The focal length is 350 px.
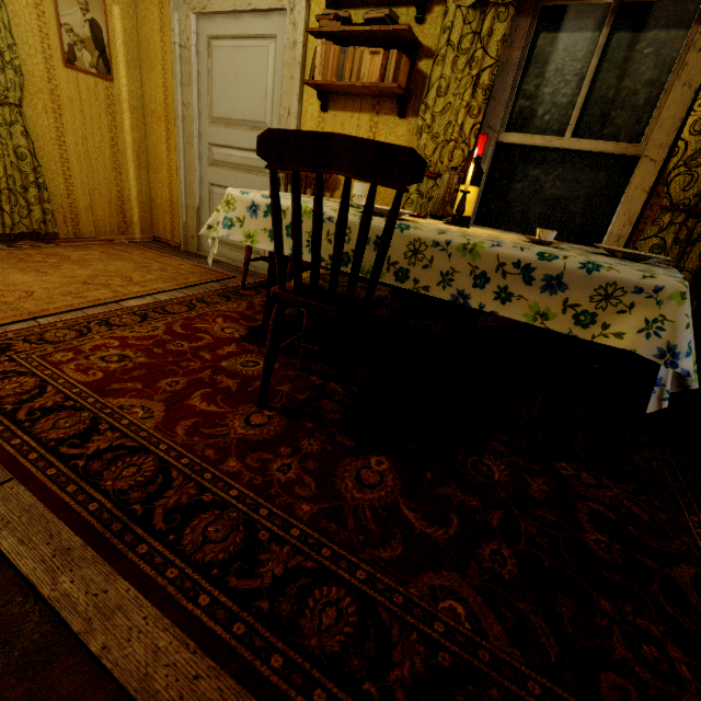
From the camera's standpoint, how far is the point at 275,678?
0.75 metres

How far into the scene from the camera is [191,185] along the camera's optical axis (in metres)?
3.80

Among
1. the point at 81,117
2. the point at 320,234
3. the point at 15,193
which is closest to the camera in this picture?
the point at 320,234

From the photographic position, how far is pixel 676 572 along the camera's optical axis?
1.15 m

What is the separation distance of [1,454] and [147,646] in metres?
0.85

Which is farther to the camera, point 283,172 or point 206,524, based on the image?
point 283,172

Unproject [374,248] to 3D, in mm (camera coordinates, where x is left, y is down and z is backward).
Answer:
(-101, -441, -1509)

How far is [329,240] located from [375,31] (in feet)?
5.77

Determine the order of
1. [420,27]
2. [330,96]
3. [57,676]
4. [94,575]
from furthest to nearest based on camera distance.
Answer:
1. [330,96]
2. [420,27]
3. [94,575]
4. [57,676]

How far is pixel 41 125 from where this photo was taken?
10.2 feet

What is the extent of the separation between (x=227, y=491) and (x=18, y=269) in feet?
9.24

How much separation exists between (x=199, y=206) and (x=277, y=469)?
3606 millimetres

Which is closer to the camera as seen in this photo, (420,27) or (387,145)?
(387,145)

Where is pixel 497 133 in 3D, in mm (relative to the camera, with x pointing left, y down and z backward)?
(-997, -1471, -2371)

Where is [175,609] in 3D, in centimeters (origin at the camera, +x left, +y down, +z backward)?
(42, 62, -83)

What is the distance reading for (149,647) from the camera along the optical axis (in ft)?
2.52

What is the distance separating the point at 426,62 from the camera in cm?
243

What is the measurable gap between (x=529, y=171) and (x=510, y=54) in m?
0.70

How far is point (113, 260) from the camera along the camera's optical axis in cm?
329

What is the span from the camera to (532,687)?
81cm

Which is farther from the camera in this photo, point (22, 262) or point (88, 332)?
point (22, 262)

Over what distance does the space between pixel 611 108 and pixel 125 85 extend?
170 inches

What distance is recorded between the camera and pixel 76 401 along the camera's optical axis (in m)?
1.44
